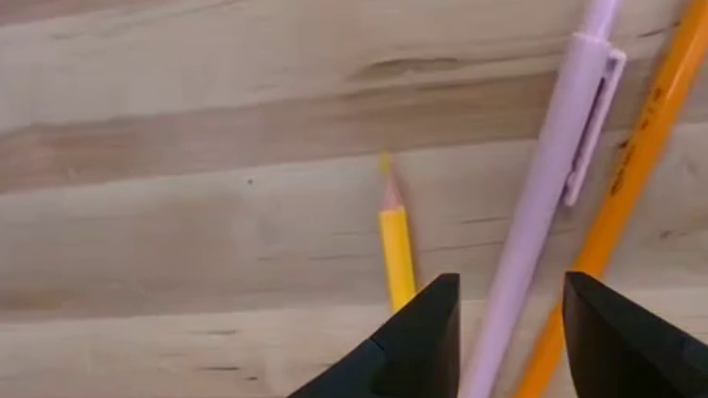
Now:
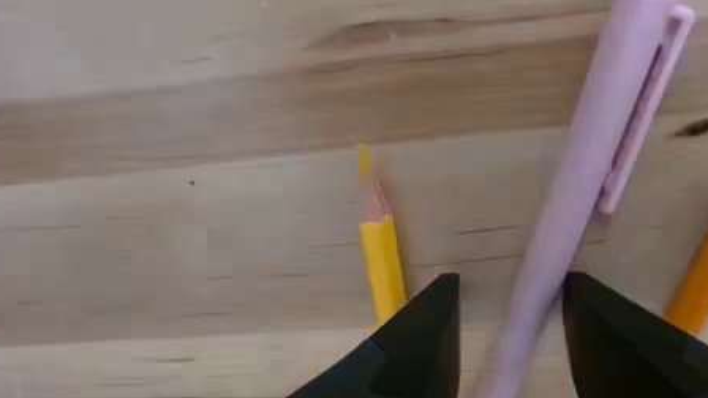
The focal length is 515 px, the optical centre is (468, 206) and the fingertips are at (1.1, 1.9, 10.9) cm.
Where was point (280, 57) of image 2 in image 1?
[327, 85]
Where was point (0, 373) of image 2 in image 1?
[75, 343]
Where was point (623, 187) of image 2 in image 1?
[580, 185]
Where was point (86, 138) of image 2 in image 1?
[175, 145]
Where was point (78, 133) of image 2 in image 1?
[170, 141]
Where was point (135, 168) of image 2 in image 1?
[208, 169]
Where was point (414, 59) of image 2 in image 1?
[425, 87]
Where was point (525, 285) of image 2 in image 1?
[506, 268]
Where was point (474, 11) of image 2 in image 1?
[468, 53]
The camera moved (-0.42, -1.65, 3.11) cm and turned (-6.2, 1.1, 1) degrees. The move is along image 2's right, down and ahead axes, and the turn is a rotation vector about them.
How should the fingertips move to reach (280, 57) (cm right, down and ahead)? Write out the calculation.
Same point in image 1: (327, 85)
Lens distortion: small
Corrected for the turn = (327, 85) rotated by (6.2, -1.1, -1) degrees = (309, 26)
Disparity in y = 26 - 57 = -31 px
Pixels from centre = 26 - 206 = -180 px
Depth = (focal length * move down - pixels from centre * move ahead) / disparity = (515 * (-1.65) - (-180) * 3.11) / (-31) = (-849.75 - (-559.8)) / (-31) = -289.95 / (-31) = 9.4 cm
Right of the camera = (x - centre x) * depth / focal length = (280 - 468) * 9.4 / 515 = -3.4 cm
Down from the camera = (y - centre y) * depth / focal length = (57 - 206) * 9.4 / 515 = -2.7 cm
From the fingertips = (right, down, depth) - fingertips = (-3.4, -2.7, 9.4) - (1.1, 1.9, 10.9) = (-4.5, -4.6, -1.5) cm
Between the fingers? no
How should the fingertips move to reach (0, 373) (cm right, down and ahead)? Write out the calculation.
Same point in image 1: (75, 343)
Lens distortion: small
Corrected for the turn = (75, 343) rotated by (6.2, -1.1, -1) degrees = (71, 293)
Disparity in y = 293 - 373 = -80 px
Pixels from centre = 293 - 206 = 87 px
Depth = (focal length * move down - pixels from centre * move ahead) / disparity = (515 * (-1.65) - 87 * 3.11) / (-80) = (-849.75 - 270.57) / (-80) = -1120.32 / (-80) = 14.0 cm
Right of the camera ≈ -12.9 cm
Down from the camera ≈ 4.6 cm
From the fingertips = (right, down, depth) - fingertips = (-12.9, 4.6, 14.0) - (1.1, 1.9, 10.9) = (-14.0, 2.7, 3.1) cm
Between the fingers? no
